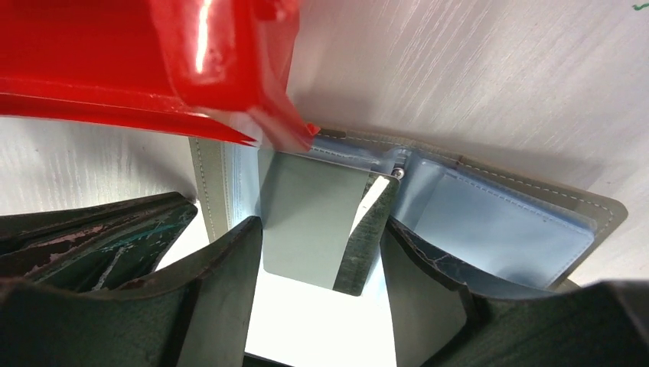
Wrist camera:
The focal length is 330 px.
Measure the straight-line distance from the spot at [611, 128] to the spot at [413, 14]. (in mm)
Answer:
81 mm
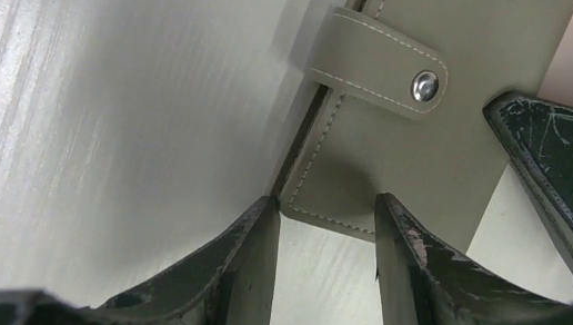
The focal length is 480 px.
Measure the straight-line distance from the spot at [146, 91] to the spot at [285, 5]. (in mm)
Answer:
45 mm
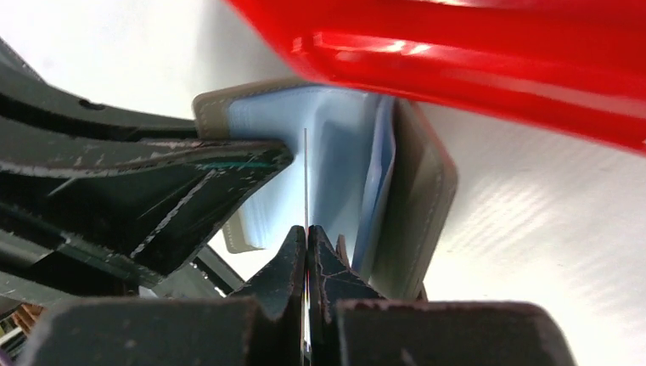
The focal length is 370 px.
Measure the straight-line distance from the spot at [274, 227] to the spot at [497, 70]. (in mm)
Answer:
134 mm
